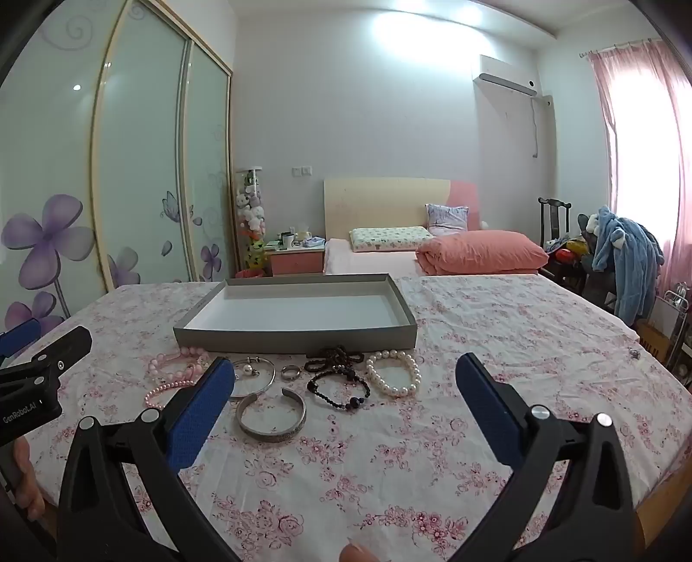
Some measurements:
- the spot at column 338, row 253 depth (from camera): 76.7 inches.
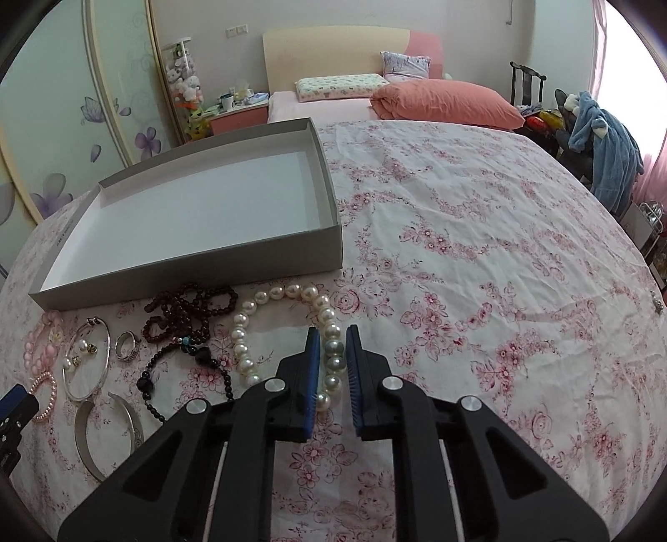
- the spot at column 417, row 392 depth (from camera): 2.7 inches.
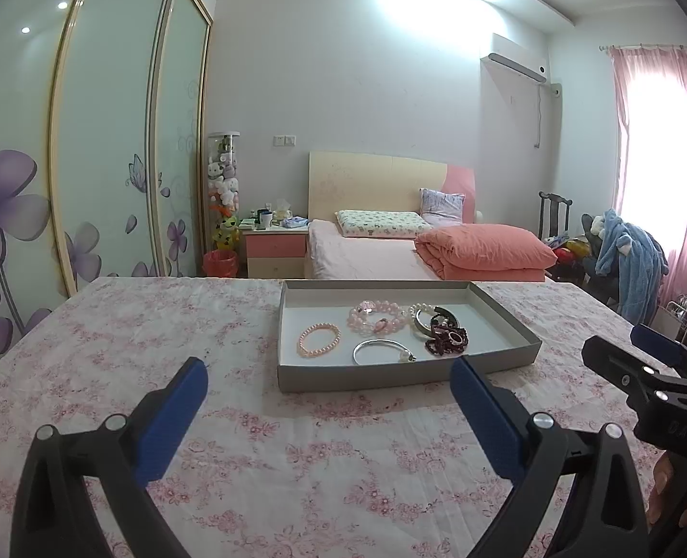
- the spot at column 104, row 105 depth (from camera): 28.7 inches.
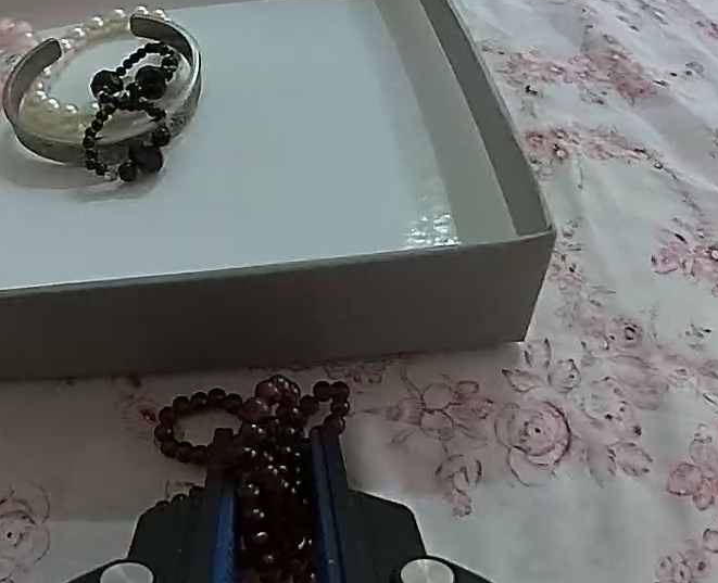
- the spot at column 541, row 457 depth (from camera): 5.2 inches.
